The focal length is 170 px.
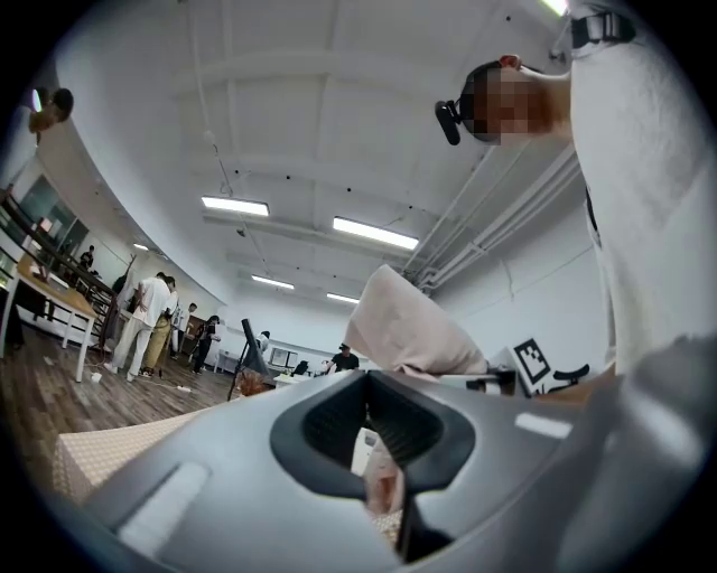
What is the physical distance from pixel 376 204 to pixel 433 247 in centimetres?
148.8

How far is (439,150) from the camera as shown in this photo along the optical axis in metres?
1.779

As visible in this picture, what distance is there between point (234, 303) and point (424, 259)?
228.69 inches

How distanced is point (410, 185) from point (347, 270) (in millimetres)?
2580

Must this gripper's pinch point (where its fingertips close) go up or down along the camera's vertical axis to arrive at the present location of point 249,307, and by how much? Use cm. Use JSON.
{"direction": "down", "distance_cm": 64.7}

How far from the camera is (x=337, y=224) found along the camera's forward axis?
2146mm

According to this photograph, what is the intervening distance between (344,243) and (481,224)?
8.685 feet

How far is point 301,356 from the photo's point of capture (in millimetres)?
4689

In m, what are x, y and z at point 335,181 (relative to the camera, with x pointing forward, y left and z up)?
(2.428, 0.398, 1.658)

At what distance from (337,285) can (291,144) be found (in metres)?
3.785

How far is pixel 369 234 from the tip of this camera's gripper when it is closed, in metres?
2.250

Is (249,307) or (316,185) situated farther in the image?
(249,307)

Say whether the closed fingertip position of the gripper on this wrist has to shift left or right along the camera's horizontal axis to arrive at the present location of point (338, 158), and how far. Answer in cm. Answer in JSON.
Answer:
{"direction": "left", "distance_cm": 32.2}

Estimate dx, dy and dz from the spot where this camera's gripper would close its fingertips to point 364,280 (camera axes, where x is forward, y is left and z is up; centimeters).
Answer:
(452.7, -10.4, 20.3)

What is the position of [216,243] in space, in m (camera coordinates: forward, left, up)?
(3.851, 4.053, 1.198)

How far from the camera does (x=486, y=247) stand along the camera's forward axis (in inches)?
77.56

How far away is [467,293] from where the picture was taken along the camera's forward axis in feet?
8.994

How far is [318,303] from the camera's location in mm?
5414

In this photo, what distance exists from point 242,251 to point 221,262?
92.0 centimetres

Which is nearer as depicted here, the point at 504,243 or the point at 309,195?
the point at 504,243

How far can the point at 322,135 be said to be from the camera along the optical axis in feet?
5.973

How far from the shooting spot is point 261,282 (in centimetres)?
517.8

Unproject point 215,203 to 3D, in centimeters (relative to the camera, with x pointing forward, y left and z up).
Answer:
(191.6, 216.4, 123.9)

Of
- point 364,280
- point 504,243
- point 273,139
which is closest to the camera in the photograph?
point 273,139

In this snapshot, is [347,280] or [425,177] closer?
[425,177]

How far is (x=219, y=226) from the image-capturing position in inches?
131.98

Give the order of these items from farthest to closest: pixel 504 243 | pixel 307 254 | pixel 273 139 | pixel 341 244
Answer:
pixel 307 254
pixel 341 244
pixel 504 243
pixel 273 139
